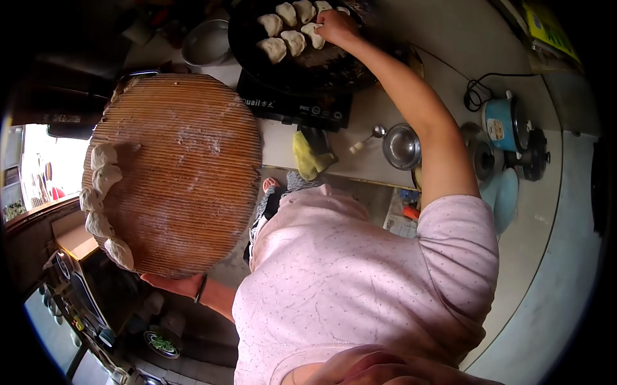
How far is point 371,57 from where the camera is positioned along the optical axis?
263 mm

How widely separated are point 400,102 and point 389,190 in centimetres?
131.0

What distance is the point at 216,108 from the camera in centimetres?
30.6

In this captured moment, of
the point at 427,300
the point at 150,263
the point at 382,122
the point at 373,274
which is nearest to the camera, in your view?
the point at 427,300

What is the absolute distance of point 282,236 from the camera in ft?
1.05

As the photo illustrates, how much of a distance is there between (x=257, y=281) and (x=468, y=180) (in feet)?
0.99

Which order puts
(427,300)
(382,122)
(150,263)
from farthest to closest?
(382,122)
(150,263)
(427,300)

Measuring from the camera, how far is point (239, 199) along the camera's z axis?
0.32m

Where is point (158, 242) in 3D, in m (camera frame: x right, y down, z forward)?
(-0.257, 0.095, 0.263)

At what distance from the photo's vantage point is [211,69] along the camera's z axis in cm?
48.5

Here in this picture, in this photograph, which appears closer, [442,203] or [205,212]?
[442,203]

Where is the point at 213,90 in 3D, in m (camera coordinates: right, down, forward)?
(-0.170, -0.182, 0.304)

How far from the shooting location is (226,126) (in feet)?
1.02

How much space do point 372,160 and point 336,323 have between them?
523 millimetres

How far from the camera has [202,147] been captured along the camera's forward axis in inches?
11.77

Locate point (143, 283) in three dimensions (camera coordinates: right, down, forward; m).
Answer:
(-1.685, 0.989, 1.343)

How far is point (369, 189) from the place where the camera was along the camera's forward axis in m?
1.43

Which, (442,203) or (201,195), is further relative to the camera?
(201,195)

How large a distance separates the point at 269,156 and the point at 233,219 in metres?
0.28

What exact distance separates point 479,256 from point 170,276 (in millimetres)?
444

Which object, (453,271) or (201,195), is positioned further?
(201,195)

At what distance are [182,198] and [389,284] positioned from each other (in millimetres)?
322

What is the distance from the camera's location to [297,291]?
0.20 meters
